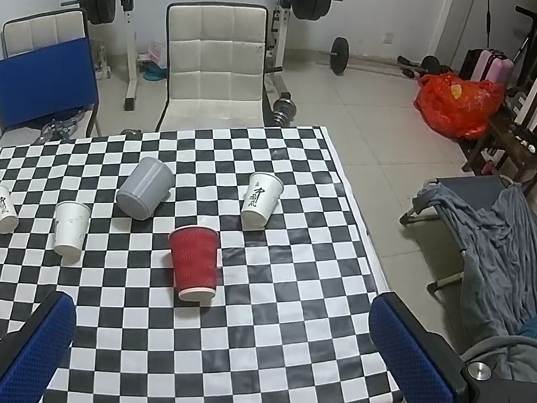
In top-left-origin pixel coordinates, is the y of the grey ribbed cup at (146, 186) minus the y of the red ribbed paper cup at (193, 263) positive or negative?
negative
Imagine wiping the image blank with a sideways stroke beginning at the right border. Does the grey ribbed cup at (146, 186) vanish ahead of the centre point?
no
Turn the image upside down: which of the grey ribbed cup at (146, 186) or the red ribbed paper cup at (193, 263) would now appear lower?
the grey ribbed cup
